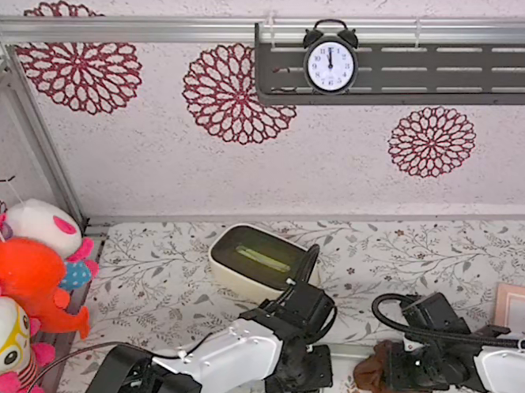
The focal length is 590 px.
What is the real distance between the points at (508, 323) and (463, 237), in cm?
23.4
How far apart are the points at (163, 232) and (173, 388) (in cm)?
76.4
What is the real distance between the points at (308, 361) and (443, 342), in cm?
19.3
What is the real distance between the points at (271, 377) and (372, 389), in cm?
27.9
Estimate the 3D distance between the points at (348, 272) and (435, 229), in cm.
21.9
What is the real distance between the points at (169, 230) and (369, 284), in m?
0.437
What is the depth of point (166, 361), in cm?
54.1
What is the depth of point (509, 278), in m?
1.141
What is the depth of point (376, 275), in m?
1.153
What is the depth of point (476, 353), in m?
0.693
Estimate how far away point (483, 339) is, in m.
0.716
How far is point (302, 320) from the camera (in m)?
0.780
